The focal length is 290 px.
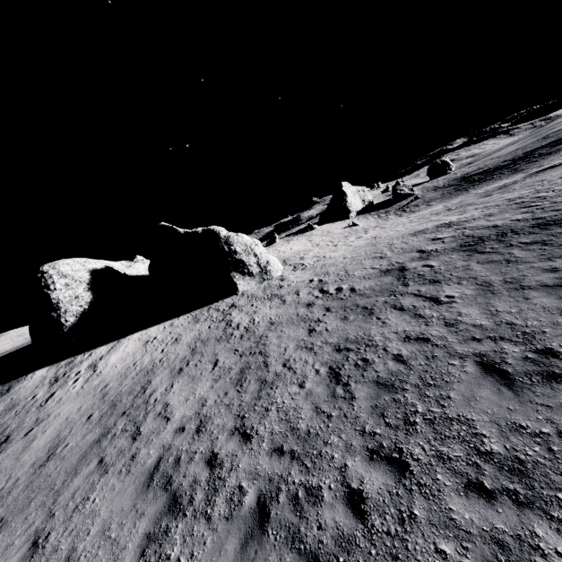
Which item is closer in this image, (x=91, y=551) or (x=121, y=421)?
(x=91, y=551)

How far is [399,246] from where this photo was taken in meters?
19.7

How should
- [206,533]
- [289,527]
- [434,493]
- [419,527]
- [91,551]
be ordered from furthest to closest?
[91,551]
[206,533]
[289,527]
[434,493]
[419,527]

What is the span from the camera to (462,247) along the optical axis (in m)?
14.1

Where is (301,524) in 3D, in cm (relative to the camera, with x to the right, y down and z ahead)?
(37, 439, 519)

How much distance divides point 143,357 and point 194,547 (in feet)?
43.1

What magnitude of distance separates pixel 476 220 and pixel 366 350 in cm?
1424

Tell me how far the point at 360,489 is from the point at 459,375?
11.5 feet

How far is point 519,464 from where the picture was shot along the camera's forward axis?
4.58 meters

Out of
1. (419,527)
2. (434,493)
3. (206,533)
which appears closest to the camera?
(419,527)

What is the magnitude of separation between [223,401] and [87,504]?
4401 mm

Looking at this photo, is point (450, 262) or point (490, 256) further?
point (450, 262)

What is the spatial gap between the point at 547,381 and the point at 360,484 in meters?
4.20

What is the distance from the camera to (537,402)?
538cm

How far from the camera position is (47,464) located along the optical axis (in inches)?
418

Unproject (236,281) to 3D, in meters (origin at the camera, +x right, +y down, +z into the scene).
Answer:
(-3.59, 0.01, 22.97)

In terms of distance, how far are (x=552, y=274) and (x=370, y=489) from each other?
28.1ft

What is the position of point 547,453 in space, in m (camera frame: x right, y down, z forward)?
(4.22, 2.75, 4.55)

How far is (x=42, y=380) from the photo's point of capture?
18603 millimetres

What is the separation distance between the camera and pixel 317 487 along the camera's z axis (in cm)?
573

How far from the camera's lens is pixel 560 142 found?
125 ft

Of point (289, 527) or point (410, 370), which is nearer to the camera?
point (289, 527)

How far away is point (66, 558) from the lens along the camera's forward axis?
6628mm
